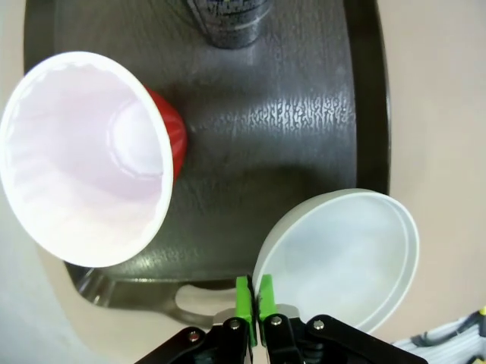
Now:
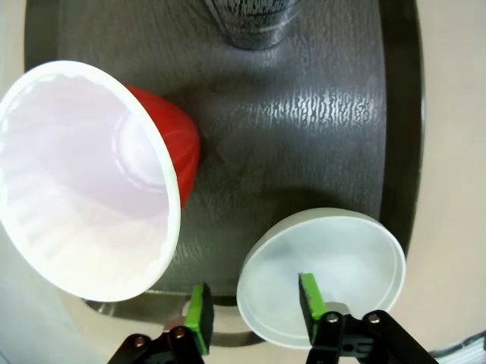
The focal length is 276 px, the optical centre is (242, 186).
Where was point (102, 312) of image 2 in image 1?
[98, 304]
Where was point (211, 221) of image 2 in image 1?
[199, 207]
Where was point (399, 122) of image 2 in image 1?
[367, 106]
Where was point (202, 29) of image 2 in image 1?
[186, 32]
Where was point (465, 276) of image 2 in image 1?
[448, 254]
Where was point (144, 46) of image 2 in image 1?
[134, 49]
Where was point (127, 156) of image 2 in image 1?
[120, 149]
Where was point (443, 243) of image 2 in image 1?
[422, 221]
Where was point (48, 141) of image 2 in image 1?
[51, 130]
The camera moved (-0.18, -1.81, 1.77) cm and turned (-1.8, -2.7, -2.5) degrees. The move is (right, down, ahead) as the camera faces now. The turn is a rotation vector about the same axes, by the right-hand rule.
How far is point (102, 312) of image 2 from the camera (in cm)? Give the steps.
Same point in image 1: (98, 304)
Lens distortion: too large to triangulate
Estimated depth ≈ 21.9 cm
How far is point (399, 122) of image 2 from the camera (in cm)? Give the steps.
Same point in image 1: (367, 106)
Lens distortion: too large to triangulate
Estimated depth ≈ 16.5 cm
